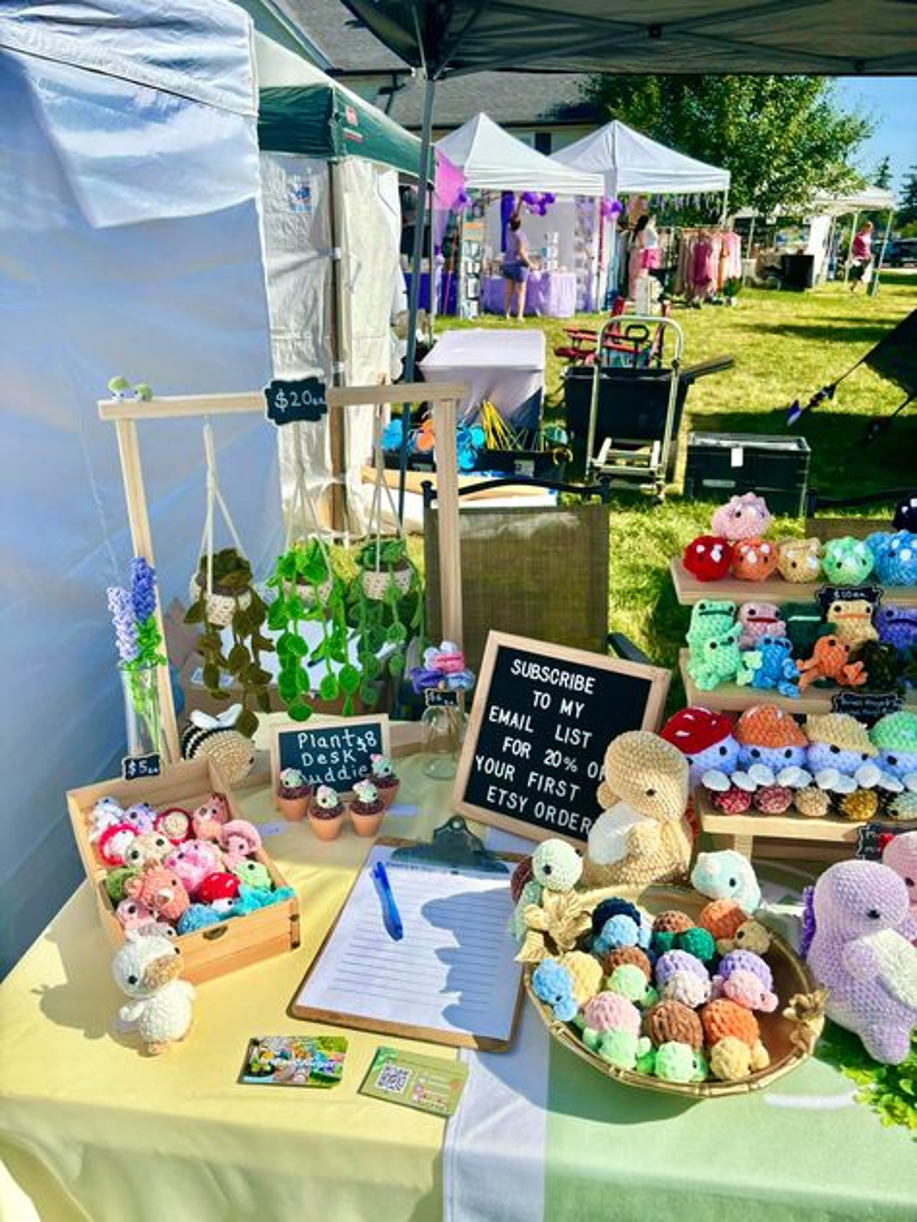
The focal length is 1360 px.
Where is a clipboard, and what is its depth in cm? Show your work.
Pixel: (426, 948)
Opposite edges: (354, 1027), (507, 853)
Size in the image = √((507 - 354)² + (1027 - 853)²) = 232 px
True size ≈ 24.8 cm
Distance = focal length · true size / size in the image = 1360 · 24.8 / 232 = 145.4 cm
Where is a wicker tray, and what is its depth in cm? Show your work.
Pixel: (772, 1027)
Opposite edges: (529, 996), (823, 1019)
Size in the image = √((823 - 529)² + (1019 - 996)²) = 295 px
True size ≈ 28.4 cm
Distance = focal length · true size / size in the image = 1360 · 28.4 / 295 = 130.9 cm
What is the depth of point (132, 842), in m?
1.529
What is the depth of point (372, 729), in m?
1.752
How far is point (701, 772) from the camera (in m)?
1.556
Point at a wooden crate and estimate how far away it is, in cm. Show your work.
Pixel: (213, 938)
Opposite edges: (109, 782), (262, 958)
Size in the image = √((262 - 109)² + (958 - 782)²) = 233 px
True size ≈ 24.8 cm
Distance = focal length · true size / size in the image = 1360 · 24.8 / 233 = 144.8 cm
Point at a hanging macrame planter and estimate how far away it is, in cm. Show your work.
Pixel: (227, 611)
Opposite edges: (204, 426), (246, 735)
Size in the image = √((246 - 204)² + (735 - 426)²) = 312 px
True size ≈ 40.4 cm
Distance = focal length · true size / size in the image = 1360 · 40.4 / 312 = 176.1 cm
